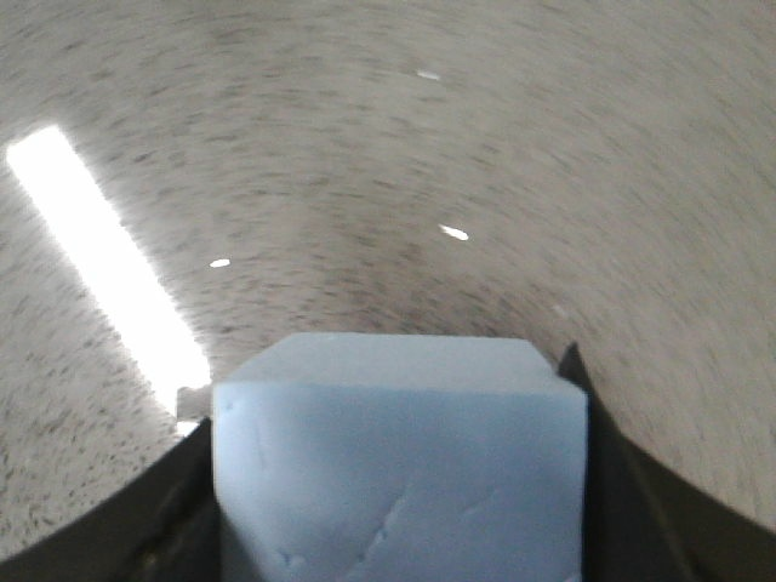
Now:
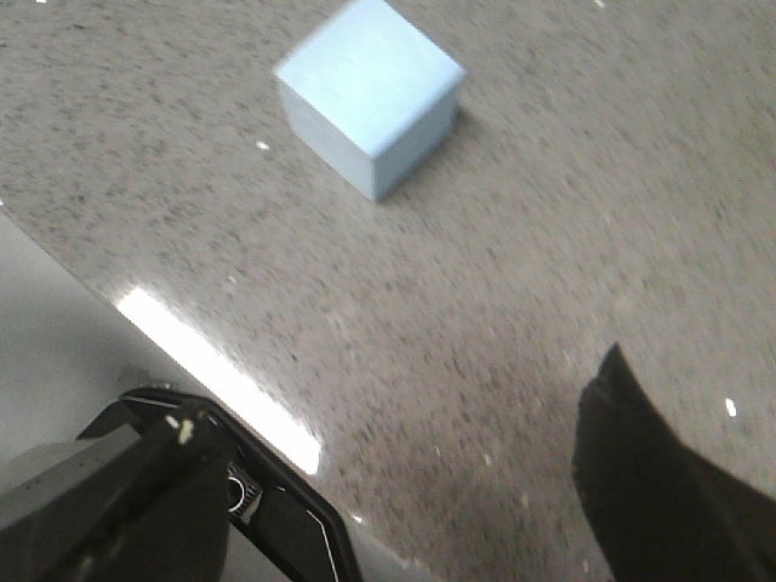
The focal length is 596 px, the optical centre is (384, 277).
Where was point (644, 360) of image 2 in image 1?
out of view
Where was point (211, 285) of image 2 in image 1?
out of view
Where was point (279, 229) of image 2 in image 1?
[65, 460]
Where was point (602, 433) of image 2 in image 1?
on the gripper
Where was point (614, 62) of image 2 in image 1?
[606, 369]
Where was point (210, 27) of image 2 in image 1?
[78, 101]
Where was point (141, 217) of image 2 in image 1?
out of view
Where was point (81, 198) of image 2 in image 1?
out of view
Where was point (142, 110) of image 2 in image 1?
out of view
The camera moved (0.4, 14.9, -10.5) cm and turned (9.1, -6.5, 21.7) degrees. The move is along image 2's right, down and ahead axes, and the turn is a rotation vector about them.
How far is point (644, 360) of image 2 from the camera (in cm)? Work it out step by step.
Same point in image 1: out of view, so can't triangulate
Depth ≈ 28.9 cm
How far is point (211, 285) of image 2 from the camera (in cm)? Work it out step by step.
Same point in image 1: out of view, so can't triangulate
Depth ≈ 29.7 cm
